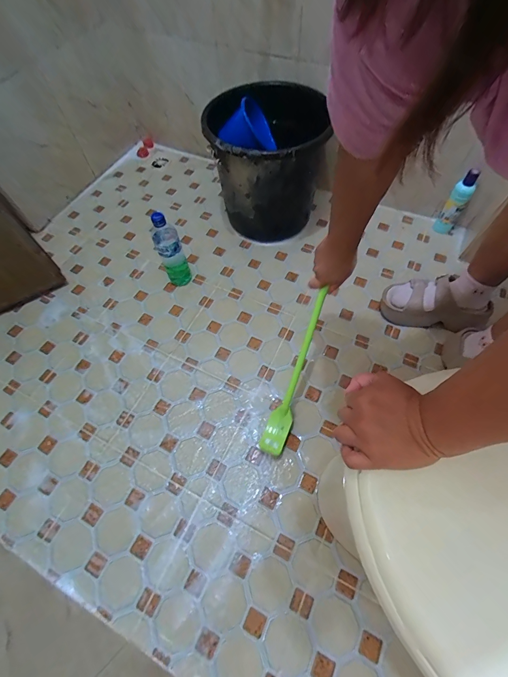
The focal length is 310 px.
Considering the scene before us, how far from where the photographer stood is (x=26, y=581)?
0.564 m

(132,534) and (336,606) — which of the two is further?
(132,534)

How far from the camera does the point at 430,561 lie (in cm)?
27.3

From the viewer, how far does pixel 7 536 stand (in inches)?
24.14

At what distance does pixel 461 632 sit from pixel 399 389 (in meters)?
0.193

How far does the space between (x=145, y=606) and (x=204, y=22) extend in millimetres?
1354

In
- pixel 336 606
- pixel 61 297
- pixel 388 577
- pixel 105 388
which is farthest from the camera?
pixel 61 297

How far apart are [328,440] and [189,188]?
95.0cm

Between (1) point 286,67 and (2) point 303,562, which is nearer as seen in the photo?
(2) point 303,562

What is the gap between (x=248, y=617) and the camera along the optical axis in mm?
545

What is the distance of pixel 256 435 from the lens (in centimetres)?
69.4

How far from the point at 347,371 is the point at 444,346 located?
0.905ft

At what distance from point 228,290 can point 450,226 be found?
0.715 metres

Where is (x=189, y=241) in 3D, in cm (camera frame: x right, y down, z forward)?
(-20.8, -31.0, 98.8)

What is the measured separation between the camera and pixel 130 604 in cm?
55.8

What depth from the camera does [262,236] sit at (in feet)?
3.133

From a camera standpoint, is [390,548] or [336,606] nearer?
[390,548]

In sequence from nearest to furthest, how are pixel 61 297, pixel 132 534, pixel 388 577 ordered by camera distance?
pixel 388 577
pixel 132 534
pixel 61 297

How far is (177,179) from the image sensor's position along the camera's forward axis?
1132 millimetres

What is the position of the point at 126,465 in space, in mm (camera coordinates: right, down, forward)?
(-279, 277, 675)

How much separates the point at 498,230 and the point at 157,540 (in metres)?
0.944

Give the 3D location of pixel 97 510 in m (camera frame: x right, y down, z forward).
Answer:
(-0.321, 0.353, 0.635)

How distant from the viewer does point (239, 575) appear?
572 millimetres
